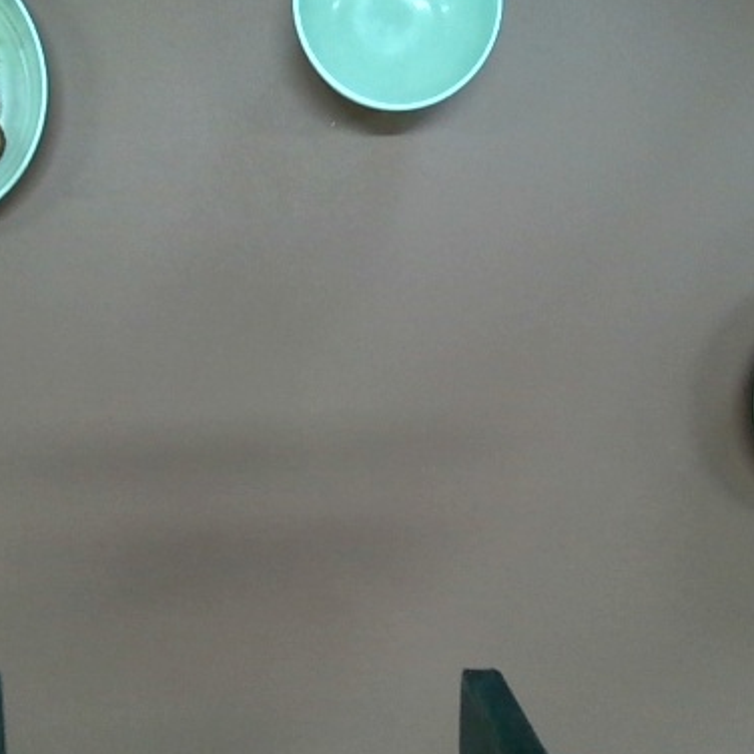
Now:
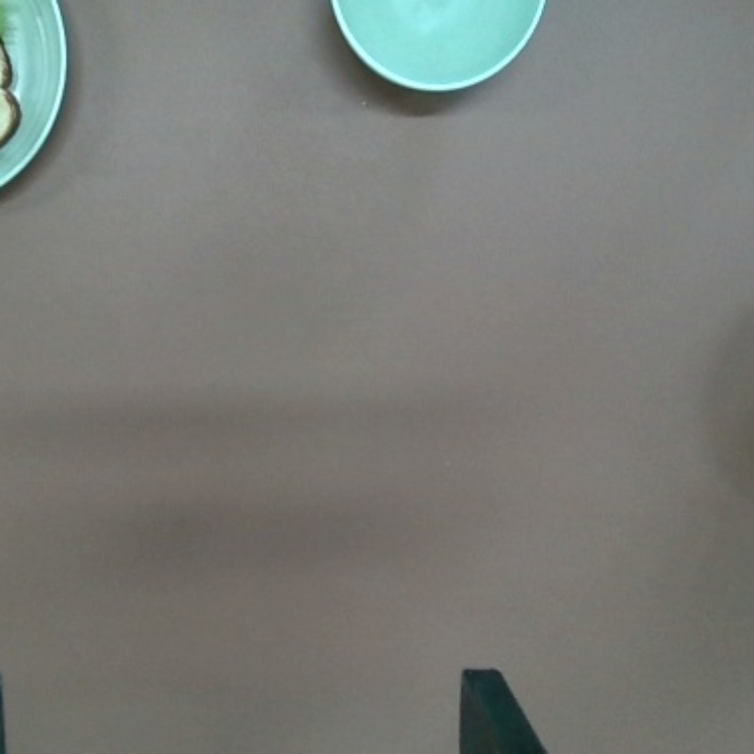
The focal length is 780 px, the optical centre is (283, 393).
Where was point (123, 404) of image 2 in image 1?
[107, 416]
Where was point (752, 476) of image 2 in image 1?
[723, 476]
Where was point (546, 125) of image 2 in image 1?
[508, 141]
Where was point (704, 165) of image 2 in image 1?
[663, 176]
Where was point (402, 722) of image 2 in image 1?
[386, 727]
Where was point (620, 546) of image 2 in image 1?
[596, 548]
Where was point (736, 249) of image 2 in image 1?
[697, 256]
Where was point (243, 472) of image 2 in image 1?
[225, 481]
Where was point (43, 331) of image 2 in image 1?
[29, 348]
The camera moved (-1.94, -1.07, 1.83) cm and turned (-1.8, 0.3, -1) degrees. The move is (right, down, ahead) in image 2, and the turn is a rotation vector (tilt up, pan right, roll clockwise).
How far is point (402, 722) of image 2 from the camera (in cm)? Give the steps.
Same point in image 1: (386, 727)
Lens distortion: small
With the camera's turn undone = (386, 727) rotated by (1.8, -0.3, 1) degrees = (375, 700)
Shift in x = 375 - 402 = -27 px
Pixels from centre = 375 - 283 = 92 px
Depth = (focal length × move right - pixels from centre × move ahead) / shift = (780 × (-1.94) - 92 × 1.83) / (-27) = (-1513.2 - 168.36) / (-27) = -1681.56 / (-27) = 62.3 cm
